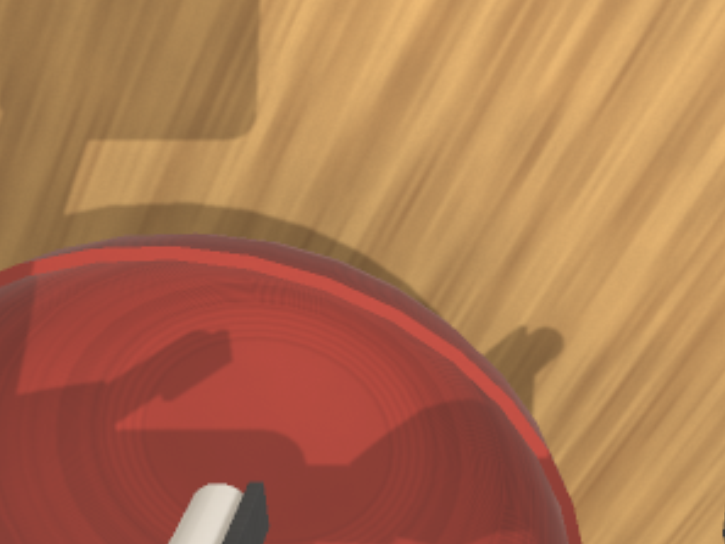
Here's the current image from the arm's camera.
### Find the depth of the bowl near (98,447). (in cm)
24.1 cm

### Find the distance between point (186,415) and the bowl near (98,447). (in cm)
2.9 cm

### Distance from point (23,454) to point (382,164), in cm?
13.3 cm

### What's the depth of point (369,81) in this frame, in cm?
18.2 cm

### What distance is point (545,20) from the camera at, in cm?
16.7 cm

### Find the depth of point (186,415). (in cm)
23.4 cm

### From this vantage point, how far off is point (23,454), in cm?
23.1 cm

